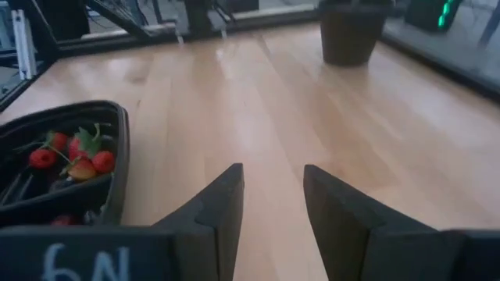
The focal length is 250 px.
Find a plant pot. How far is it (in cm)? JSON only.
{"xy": [351, 23], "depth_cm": 39.2}
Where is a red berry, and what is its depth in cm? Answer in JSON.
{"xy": [42, 156], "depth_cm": 28.6}
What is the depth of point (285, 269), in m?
0.189
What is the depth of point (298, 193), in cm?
24.3
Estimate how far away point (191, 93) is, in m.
0.415
